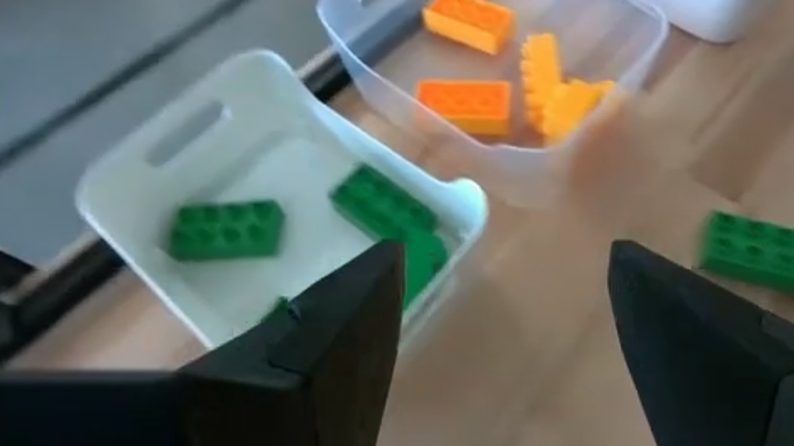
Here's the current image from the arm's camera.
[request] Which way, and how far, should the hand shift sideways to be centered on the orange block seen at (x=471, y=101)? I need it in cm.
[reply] 0.7 cm to the left, roughly.
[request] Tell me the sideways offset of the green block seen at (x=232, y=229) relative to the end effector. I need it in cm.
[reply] Probably 15.9 cm to the left.
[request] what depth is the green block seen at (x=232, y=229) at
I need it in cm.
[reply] Close to 34.4 cm.
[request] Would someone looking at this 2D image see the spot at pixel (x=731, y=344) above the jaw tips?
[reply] No.
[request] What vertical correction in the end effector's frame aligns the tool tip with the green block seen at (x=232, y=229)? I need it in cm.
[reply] You'd move 9.6 cm down.
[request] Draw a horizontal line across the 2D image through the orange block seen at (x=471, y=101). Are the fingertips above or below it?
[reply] The fingertips appear below the orange block seen at (x=471, y=101) in the 2D image.
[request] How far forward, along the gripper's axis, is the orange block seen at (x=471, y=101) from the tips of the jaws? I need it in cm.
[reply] Close to 27.7 cm.
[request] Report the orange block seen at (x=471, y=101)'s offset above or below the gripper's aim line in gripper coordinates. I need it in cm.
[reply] Move 2.8 cm down.
